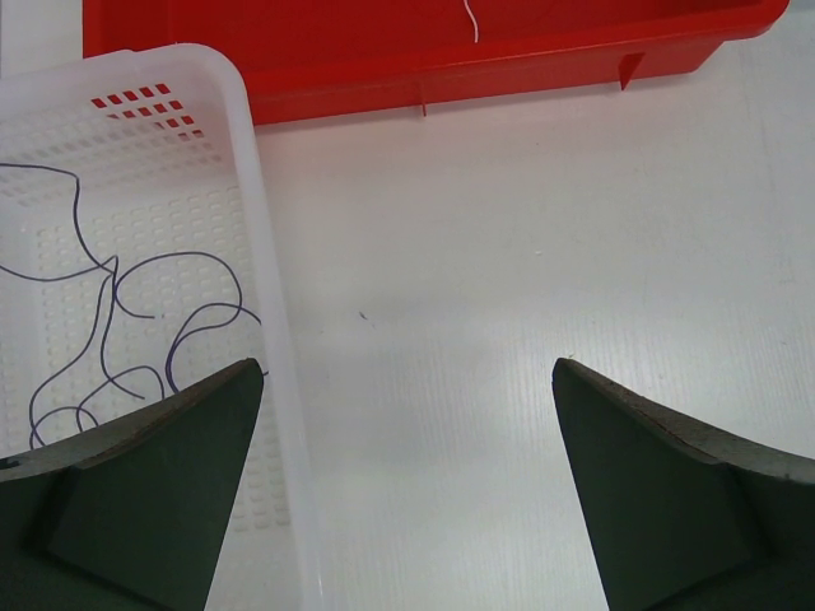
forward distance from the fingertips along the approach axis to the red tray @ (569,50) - 22.4 centimetres.
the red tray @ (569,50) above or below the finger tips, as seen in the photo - Above.
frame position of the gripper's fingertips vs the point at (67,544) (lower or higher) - Higher.
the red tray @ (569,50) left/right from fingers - Right: 10.6 centimetres.
